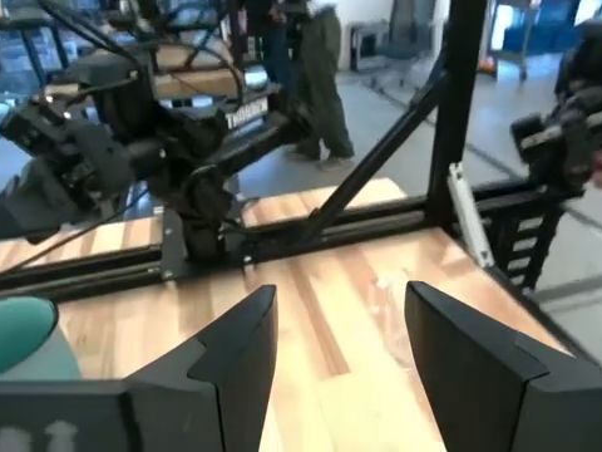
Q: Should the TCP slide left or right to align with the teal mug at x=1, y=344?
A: Left
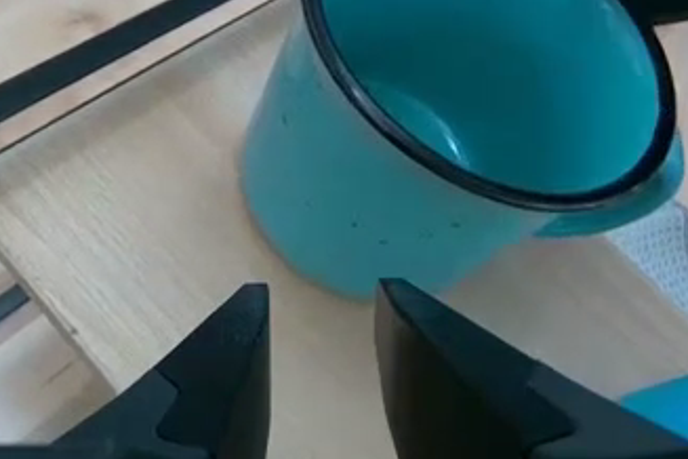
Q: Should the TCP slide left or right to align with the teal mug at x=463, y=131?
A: Right
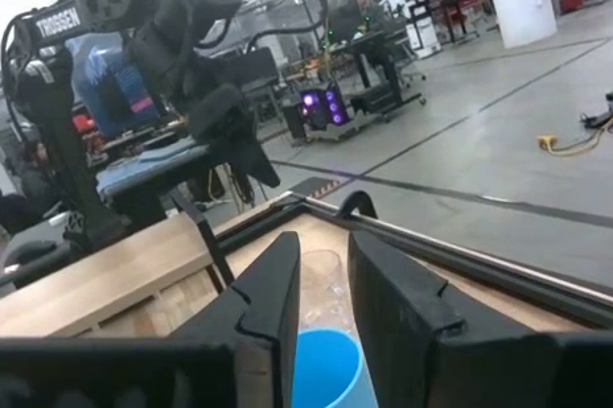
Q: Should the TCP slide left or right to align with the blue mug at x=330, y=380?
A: Right
